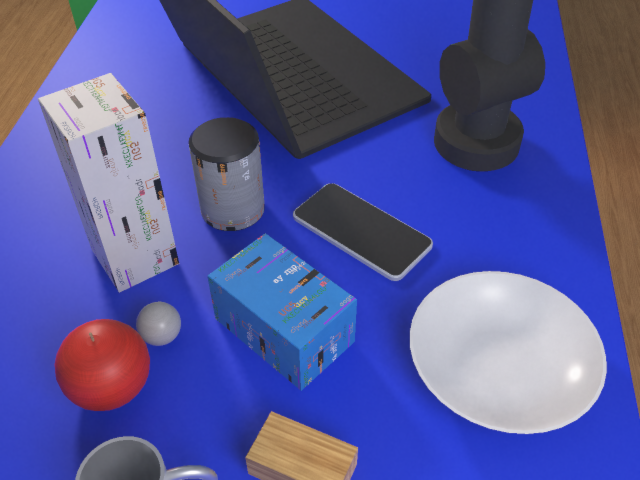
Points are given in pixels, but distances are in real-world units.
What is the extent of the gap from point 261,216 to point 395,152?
0.20 m

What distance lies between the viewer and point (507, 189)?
854 millimetres

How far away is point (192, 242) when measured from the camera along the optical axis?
798mm

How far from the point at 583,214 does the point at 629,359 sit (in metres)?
1.05

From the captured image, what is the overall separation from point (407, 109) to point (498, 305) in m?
0.34

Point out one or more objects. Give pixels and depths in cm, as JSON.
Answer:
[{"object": "ball", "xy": [158, 323], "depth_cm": 67.5}, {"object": "laptop", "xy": [302, 70], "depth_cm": 100.2}]

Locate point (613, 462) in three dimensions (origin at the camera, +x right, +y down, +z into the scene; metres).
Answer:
(0.255, 0.193, 0.620)

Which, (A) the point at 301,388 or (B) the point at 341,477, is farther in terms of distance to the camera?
(A) the point at 301,388

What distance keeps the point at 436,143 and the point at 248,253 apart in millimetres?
324

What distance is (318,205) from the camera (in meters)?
0.82

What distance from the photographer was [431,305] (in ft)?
2.30

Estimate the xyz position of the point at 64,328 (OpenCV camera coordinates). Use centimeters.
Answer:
(-25.7, 8.9, 71.9)

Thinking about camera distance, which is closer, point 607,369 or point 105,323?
point 105,323

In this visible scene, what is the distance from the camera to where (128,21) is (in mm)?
1117

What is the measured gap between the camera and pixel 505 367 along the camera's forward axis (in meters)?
0.68

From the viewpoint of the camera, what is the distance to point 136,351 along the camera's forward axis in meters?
0.63

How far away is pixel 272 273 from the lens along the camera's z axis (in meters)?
0.68

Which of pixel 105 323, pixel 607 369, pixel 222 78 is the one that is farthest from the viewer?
pixel 222 78
